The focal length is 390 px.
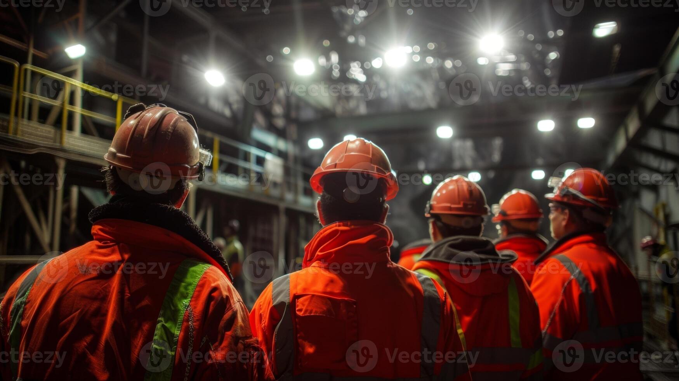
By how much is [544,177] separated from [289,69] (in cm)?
1146

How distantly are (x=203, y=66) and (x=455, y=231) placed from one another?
10.7m

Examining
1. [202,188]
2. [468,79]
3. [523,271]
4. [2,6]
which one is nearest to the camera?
[523,271]

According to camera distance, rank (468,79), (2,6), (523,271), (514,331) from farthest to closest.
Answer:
(468,79) → (2,6) → (523,271) → (514,331)

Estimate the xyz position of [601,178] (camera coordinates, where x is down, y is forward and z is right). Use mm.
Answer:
(-96, 3096, 2057)

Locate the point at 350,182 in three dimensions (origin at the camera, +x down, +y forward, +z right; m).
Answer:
(-0.04, 1.82, 0.05)

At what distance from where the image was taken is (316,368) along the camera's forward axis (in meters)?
1.48

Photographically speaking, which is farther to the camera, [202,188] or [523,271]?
[202,188]

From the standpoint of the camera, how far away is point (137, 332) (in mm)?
1165

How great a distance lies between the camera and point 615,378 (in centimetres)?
231

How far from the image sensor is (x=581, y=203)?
2939 millimetres

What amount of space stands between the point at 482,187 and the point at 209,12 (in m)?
12.7

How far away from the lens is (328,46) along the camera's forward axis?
11.5 metres

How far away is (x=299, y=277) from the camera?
1.61 m

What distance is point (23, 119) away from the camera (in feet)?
17.1

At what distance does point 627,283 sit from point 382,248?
6.28ft

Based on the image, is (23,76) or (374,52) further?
(374,52)

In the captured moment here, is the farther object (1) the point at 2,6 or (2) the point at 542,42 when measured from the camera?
(2) the point at 542,42

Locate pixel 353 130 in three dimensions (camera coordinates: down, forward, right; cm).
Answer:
(-190, 1257, 43)

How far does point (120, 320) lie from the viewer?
3.83 ft

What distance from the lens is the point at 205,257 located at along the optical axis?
4.37 ft

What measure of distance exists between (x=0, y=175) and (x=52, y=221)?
4.99 ft

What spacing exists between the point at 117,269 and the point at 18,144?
4931mm
